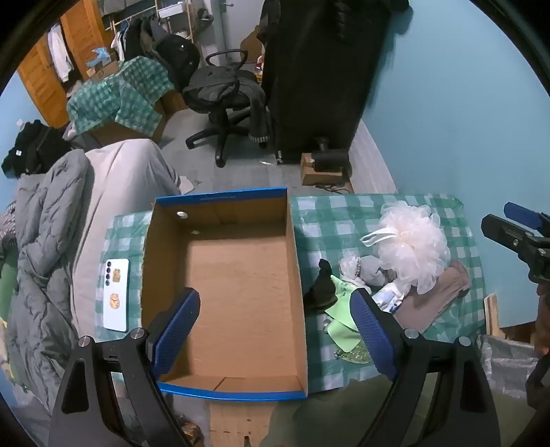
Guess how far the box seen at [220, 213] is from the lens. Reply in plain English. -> 36.5 cm, roughly.
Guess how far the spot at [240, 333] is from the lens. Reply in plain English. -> 32.8 cm, roughly.
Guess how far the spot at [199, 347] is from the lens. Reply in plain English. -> 31.5 cm, roughly.
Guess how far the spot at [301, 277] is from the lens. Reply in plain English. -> 36.8 cm, roughly.
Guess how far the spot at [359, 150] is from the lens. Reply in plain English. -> 105.0 cm, roughly.
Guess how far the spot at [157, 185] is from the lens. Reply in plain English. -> 97.9 cm, roughly.
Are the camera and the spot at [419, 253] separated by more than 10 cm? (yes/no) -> Yes.
